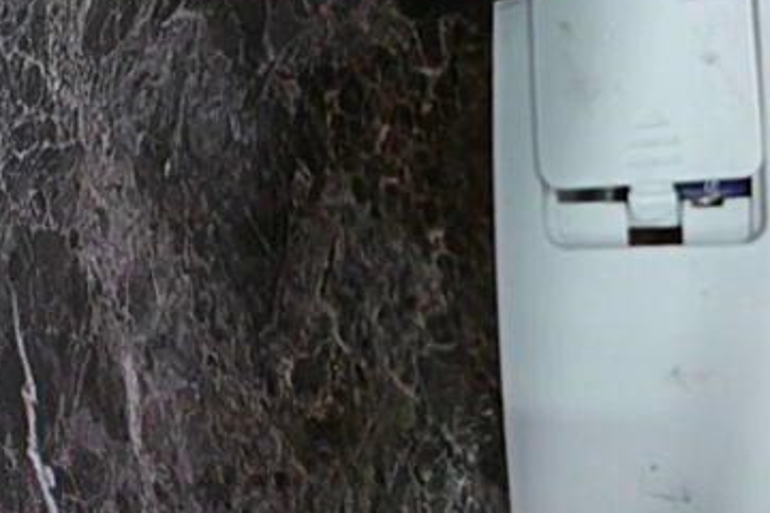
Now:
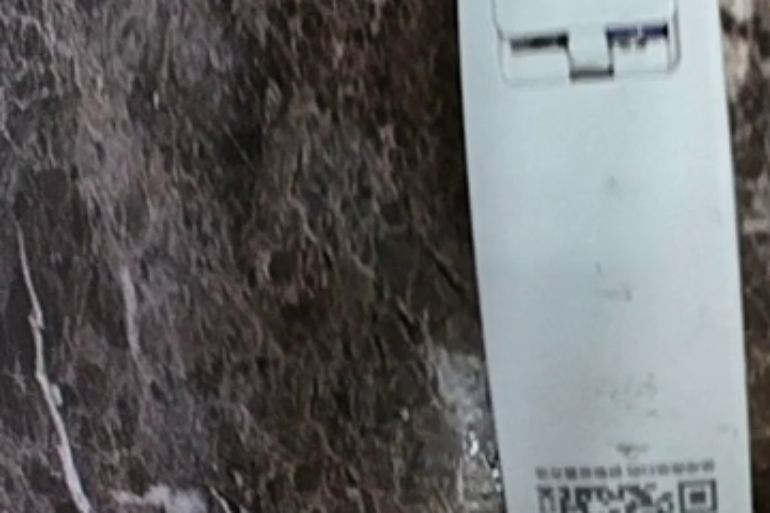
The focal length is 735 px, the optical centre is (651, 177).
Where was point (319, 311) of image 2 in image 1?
[349, 430]
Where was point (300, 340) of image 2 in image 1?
[326, 460]
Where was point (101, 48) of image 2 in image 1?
[108, 101]
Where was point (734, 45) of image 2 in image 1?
out of view
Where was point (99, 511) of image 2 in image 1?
out of view
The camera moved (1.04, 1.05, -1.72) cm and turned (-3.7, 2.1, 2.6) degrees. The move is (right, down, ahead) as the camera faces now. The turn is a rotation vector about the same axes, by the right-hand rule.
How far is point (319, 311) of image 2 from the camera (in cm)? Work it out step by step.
In image 1: (349, 430)
Lens distortion: too large to triangulate
Depth ≈ 11.8 cm
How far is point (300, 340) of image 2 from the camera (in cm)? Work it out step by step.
In image 1: (326, 460)
Lens distortion: too large to triangulate
Depth ≈ 11.8 cm
